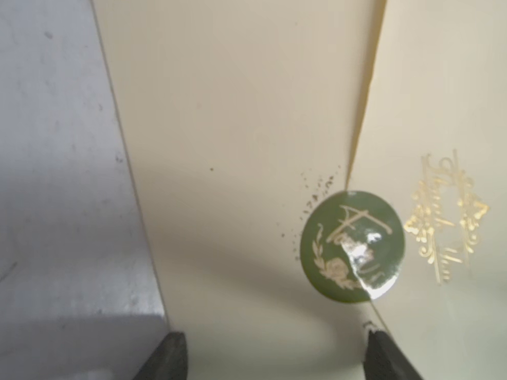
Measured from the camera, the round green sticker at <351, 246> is 10 cm away.
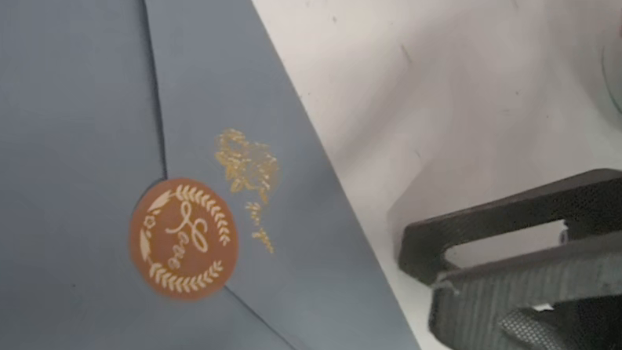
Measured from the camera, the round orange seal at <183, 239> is 14 cm away.
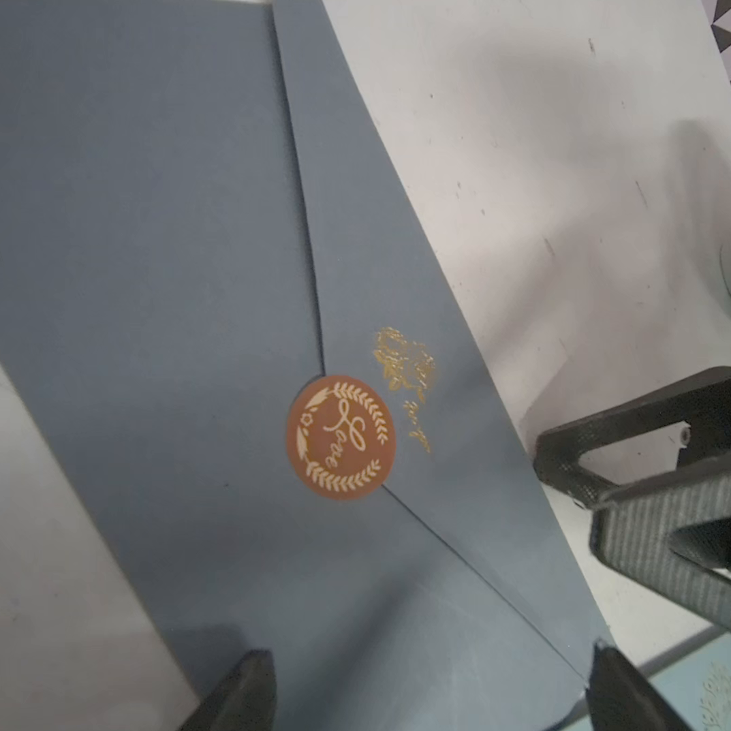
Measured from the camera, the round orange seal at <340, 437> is 12 cm away.
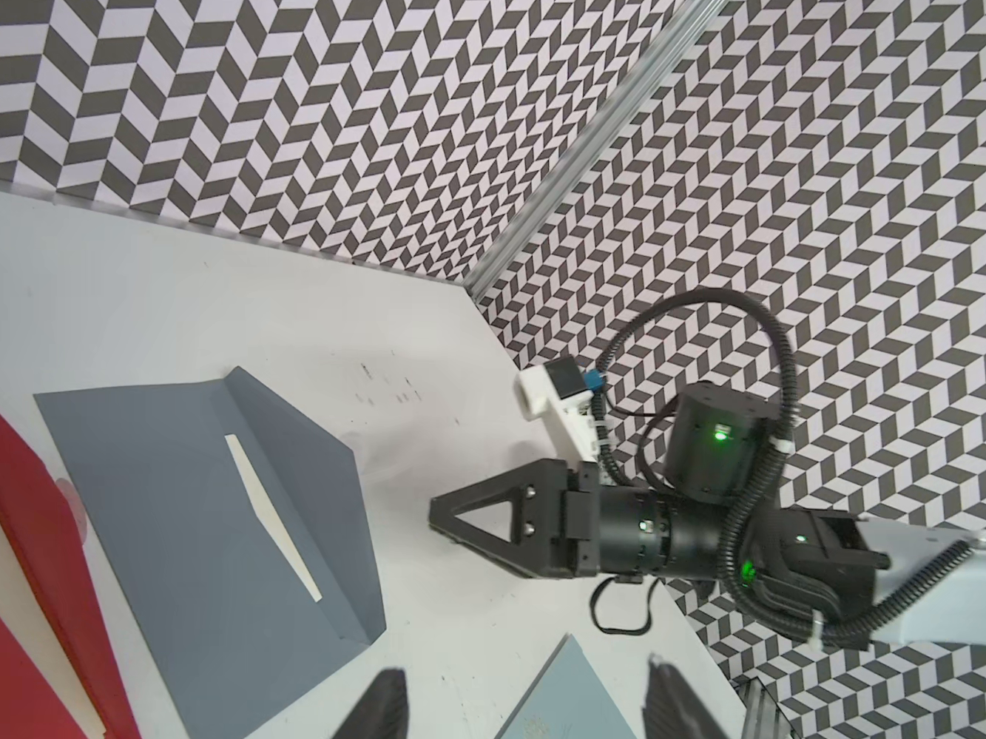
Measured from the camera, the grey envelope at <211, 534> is 32 cm away.
